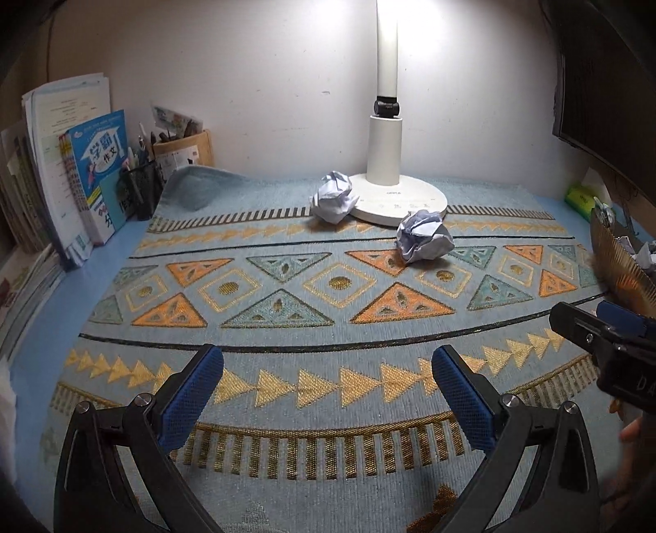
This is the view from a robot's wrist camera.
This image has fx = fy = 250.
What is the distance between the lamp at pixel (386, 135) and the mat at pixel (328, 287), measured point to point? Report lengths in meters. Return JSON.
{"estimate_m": 0.226}

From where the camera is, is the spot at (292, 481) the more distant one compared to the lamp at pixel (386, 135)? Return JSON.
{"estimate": false}

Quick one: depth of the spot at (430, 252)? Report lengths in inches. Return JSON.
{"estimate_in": 8.5}

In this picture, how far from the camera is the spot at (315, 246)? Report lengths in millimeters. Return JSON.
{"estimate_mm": 257}

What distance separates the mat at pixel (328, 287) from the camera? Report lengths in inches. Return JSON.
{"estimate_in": 8.3}

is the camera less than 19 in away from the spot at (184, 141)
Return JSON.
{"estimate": true}

